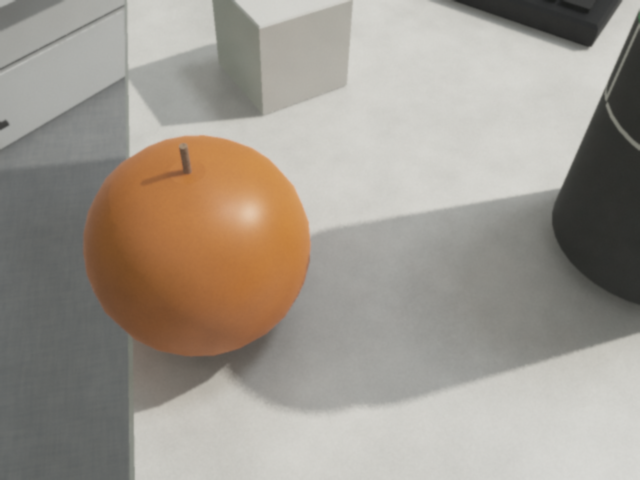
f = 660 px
At what distance from the camera does point x=522, y=1 appear? 0.369 m
From the camera, how far is point x=335, y=17? 0.302 m
Range to point x=386, y=382? 0.229 m
Is point x=115, y=5 nearer than 0.5 m to the camera or not? no
Check: point x=590, y=352 nearer than 0.5 m to camera? yes
Camera distance of point x=85, y=299? 0.976 m
